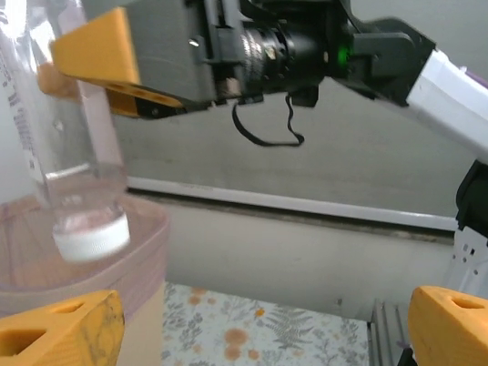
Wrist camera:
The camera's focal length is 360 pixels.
Q: How far is the white label seen at (20, 113) from my fingertips in millimetres?
A: 123 mm
Q: How far is the white cap in front of your fingers, counting only the direction they point in millimetres?
A: 64 mm
Q: You're trying to reach the white cap. Move left or right?
A: Left
